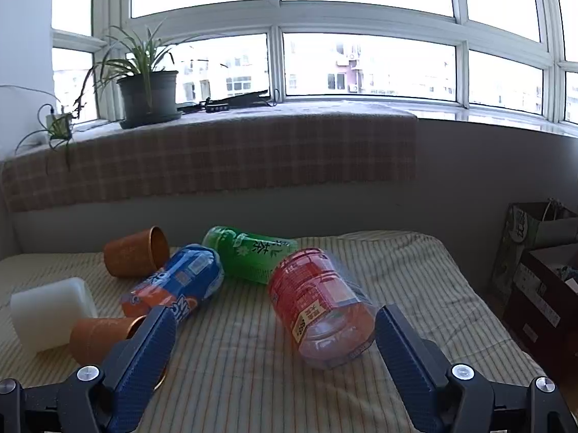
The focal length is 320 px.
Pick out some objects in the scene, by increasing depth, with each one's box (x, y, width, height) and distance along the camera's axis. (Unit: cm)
1. brown plastic cup: [69, 317, 76, 48]; 23.0 cm
2. clear plastic bottle: [268, 248, 109, 121]; 23.4 cm
3. blue snack bag: [121, 245, 102, 79]; 33.3 cm
4. green plastic bottle: [202, 226, 97, 58]; 37.7 cm
5. brown plastic cup: [103, 226, 67, 52]; 38.7 cm
6. plaid cloth: [1, 104, 418, 108]; 54.6 cm
7. potted plant: [76, 27, 105, 102]; 56.1 cm

